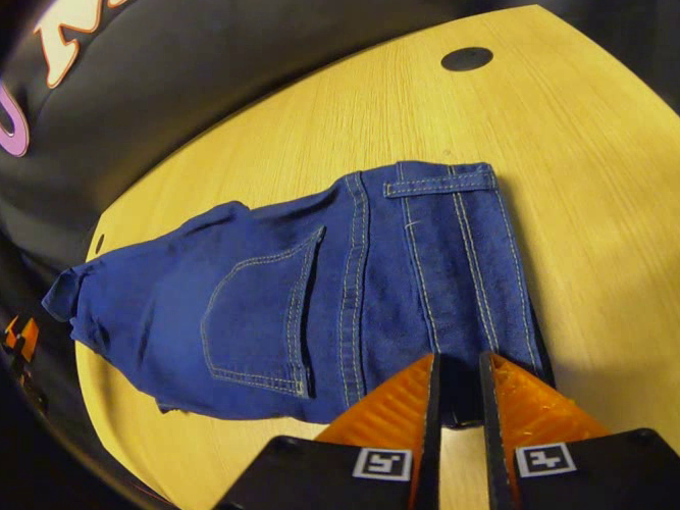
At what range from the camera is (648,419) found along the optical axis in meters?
0.078

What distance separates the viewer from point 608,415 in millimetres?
92

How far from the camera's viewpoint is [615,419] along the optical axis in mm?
89

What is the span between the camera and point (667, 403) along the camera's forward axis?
7.5 centimetres

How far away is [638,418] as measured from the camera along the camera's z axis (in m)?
0.082
